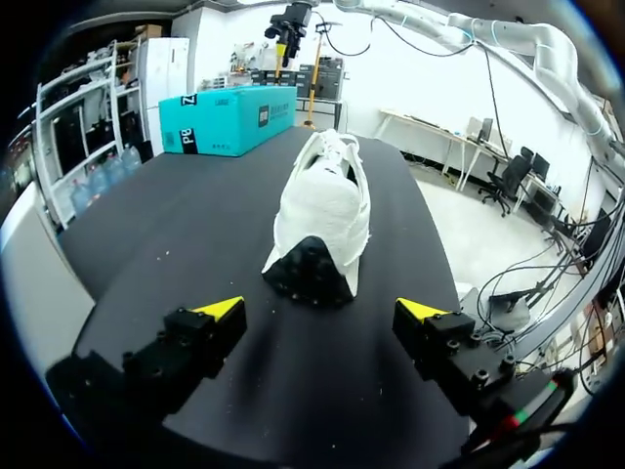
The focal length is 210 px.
From the lens, the spot at (390, 309) is about 180 mm away.
The distance from the spot at (287, 400) to the spot at (409, 96) is 3358 mm.
Seen from the camera, the spot at (177, 141) lies at a depth of 416 mm.
The range from the camera to the spot at (237, 366) is 125 mm.
The segment joining the spot at (237, 366) and the spot at (390, 309) has a length of 146 mm.
